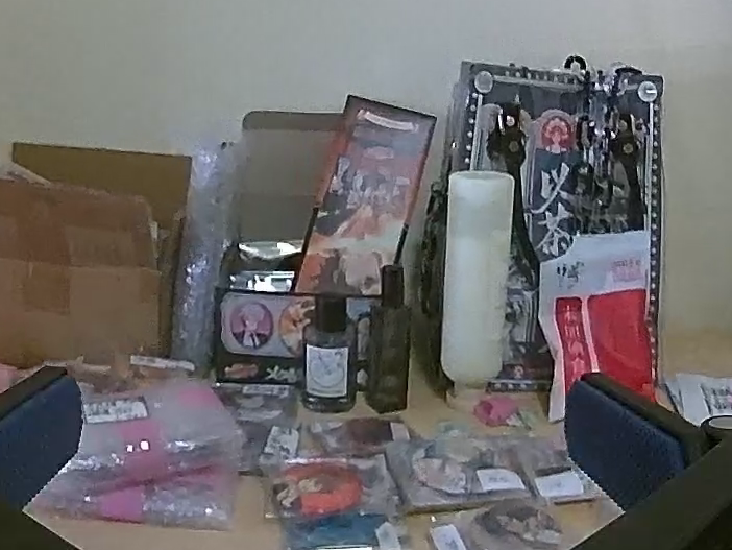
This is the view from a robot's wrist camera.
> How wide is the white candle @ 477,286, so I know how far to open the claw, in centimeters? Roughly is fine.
Looks like 5 cm.
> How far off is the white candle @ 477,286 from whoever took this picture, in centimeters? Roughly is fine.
That's 57 cm.
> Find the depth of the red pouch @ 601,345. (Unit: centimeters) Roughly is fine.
Roughly 57 cm from the viewpoint.
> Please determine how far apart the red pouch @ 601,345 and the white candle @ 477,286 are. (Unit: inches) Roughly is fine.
Somewhere around 4 in.
